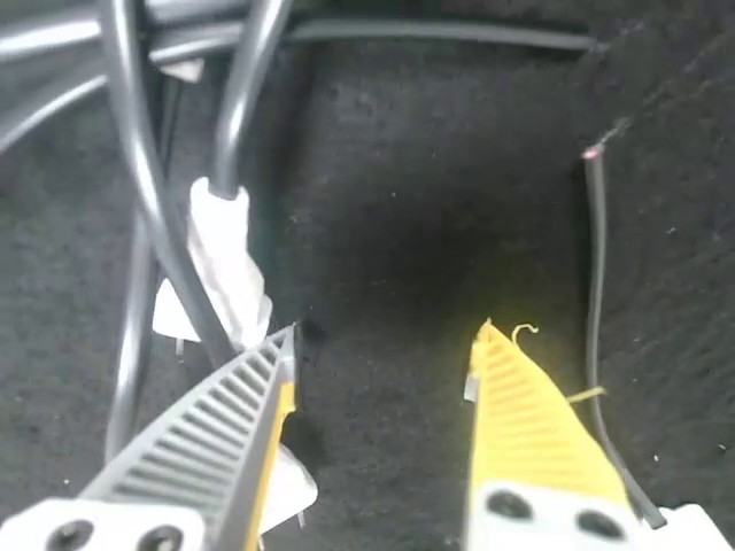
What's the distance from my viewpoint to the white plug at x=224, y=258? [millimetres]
approximately 103mm
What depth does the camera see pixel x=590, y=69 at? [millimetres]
approximately 95mm
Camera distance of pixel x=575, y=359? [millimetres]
approximately 130mm
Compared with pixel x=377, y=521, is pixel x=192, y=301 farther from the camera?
no
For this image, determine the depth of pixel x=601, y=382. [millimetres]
approximately 134mm
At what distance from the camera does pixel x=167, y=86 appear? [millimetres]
approximately 93mm
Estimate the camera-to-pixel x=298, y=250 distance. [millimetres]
approximately 111mm
